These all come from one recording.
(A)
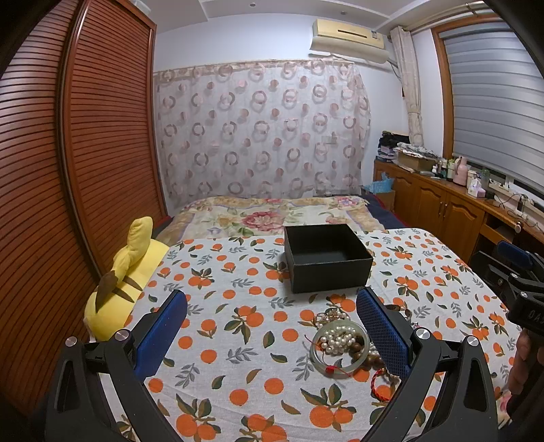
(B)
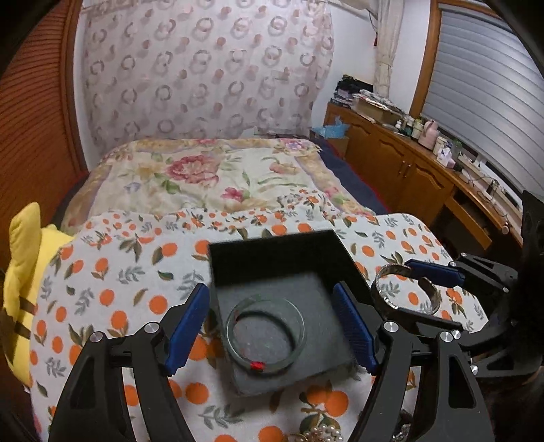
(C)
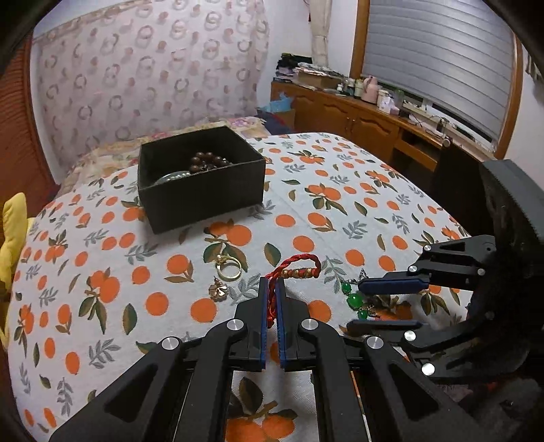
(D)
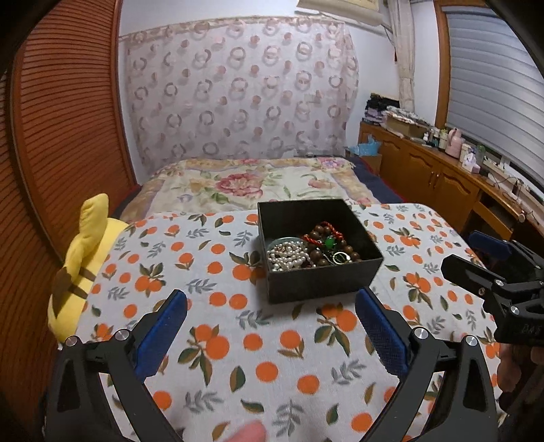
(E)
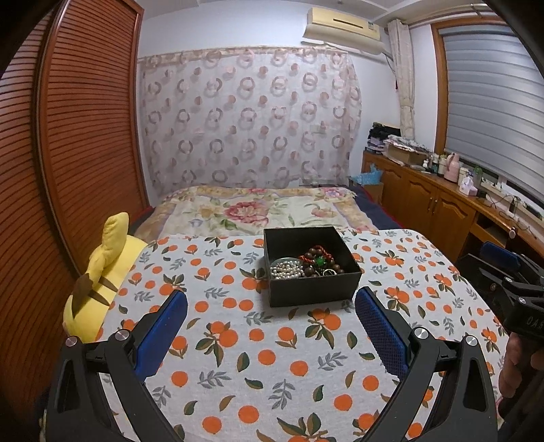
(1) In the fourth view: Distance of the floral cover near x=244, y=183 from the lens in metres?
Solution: 1.12 m.
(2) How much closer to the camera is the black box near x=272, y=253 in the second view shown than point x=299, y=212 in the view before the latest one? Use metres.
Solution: 0.10 m.
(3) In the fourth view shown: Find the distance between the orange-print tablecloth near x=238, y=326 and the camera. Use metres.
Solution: 0.20 m.
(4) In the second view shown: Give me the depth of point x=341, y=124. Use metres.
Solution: 1.69 m.
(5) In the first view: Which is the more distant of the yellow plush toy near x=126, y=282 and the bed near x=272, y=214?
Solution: The bed.
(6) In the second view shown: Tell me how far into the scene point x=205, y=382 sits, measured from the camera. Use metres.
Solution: 0.14 m.
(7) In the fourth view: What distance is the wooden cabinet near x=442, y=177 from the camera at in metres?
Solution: 1.07 m.
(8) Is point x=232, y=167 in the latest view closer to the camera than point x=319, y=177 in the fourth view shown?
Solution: No.
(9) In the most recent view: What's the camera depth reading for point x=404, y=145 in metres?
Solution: 1.47 m.
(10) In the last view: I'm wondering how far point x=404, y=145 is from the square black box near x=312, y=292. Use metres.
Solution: 1.84 m.
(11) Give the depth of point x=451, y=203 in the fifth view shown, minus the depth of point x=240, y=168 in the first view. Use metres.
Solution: -1.06 m.
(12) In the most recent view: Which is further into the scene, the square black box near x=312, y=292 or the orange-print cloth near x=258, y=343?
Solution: The square black box.
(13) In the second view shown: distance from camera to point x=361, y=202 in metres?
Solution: 0.90 m.
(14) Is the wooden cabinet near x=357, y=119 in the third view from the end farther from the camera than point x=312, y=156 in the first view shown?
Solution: No.
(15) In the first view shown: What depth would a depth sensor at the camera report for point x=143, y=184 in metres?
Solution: 1.01 m.
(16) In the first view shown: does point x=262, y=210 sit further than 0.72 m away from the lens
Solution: Yes.
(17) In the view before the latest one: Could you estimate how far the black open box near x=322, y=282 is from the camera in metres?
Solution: 0.21 m.
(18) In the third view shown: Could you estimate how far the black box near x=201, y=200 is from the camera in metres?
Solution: 0.20 m.
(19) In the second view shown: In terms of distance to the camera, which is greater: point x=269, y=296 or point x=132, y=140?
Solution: Point x=132, y=140.
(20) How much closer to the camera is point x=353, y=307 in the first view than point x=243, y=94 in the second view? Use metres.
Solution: 1.31 m.
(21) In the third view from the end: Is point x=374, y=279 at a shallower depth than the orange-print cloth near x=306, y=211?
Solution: Yes.
